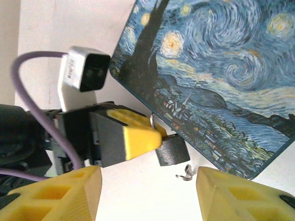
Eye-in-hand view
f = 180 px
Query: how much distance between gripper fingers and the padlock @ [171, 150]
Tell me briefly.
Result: The separation between the fingertips and the padlock @ [171, 150] measures 8.6 cm.
